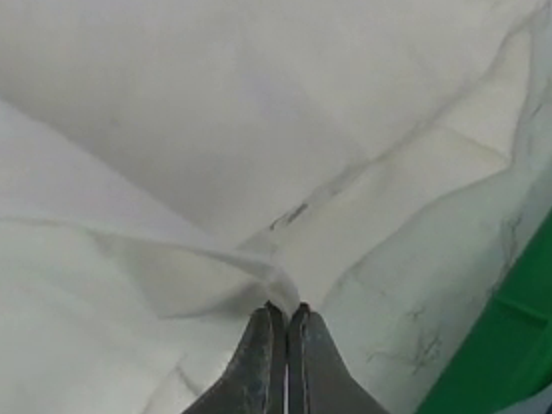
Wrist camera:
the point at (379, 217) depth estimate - 12 inches
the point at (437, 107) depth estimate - 12 inches
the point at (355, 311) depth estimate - 12 inches
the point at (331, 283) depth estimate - 12 inches
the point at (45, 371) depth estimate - 10 inches
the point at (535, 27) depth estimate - 13 inches
